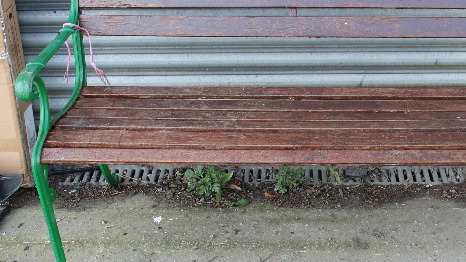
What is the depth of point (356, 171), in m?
3.08
